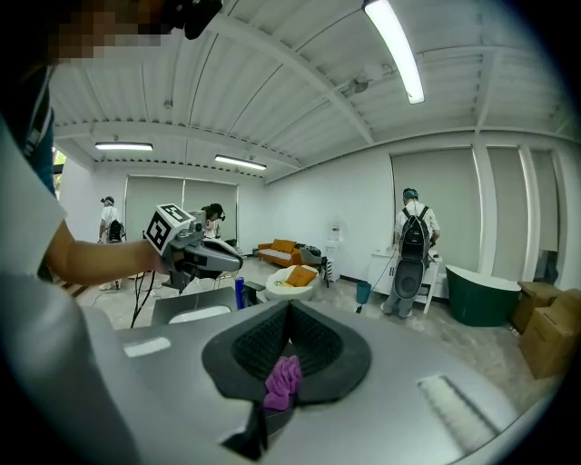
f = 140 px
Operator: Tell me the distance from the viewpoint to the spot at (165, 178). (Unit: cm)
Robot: 312.0 cm
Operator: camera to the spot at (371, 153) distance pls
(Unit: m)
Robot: 2.345 m
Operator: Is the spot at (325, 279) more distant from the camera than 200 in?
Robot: Nope
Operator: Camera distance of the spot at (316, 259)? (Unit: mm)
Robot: 2378 mm
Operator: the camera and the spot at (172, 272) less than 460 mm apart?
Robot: Yep
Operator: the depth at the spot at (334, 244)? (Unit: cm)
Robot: 281.2 cm
